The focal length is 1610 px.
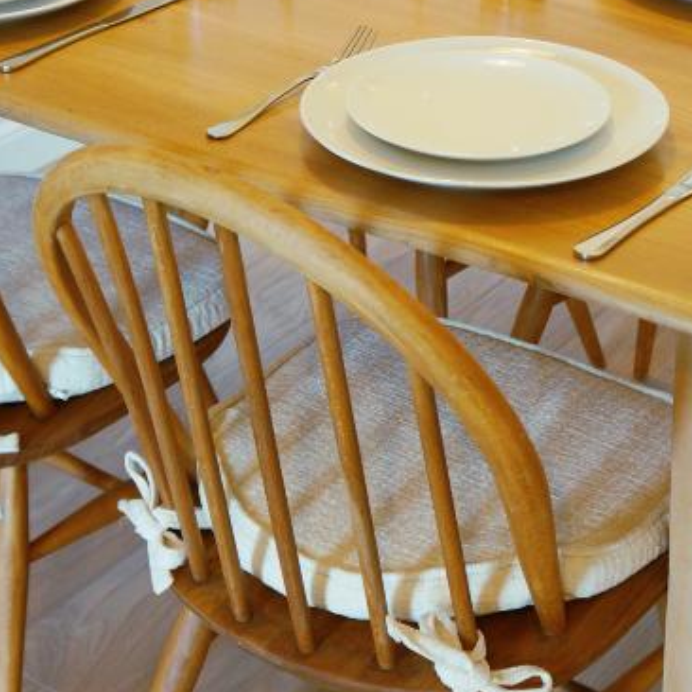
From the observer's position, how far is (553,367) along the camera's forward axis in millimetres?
1502

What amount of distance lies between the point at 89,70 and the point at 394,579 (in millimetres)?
547

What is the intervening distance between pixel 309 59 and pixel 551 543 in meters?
0.54

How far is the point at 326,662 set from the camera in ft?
4.12

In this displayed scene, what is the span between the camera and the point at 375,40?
1.50 metres

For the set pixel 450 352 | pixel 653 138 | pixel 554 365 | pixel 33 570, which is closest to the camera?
pixel 450 352

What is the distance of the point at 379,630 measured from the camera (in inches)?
47.6

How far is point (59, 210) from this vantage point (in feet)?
3.69

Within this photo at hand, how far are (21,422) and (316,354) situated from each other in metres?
0.28

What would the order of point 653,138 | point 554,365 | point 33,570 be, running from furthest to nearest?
1. point 33,570
2. point 554,365
3. point 653,138

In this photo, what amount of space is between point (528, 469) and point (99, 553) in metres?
1.10

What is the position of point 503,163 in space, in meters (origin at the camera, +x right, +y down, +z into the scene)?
(0.12, -0.14, 1.25)

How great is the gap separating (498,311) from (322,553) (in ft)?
4.26

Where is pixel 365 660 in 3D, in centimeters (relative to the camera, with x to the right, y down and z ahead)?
(2, 24, 125)

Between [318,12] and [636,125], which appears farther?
[318,12]

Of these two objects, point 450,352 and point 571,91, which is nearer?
point 450,352

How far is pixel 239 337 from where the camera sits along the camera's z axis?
1.09 m

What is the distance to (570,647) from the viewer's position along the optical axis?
123cm

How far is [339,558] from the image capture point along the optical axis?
1276 mm

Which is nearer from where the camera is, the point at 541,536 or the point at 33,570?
the point at 541,536

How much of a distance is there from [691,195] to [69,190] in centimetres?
47

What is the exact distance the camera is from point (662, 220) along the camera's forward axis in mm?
1187

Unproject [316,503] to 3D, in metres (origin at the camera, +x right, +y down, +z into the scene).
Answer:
(-0.02, 0.13, 1.34)
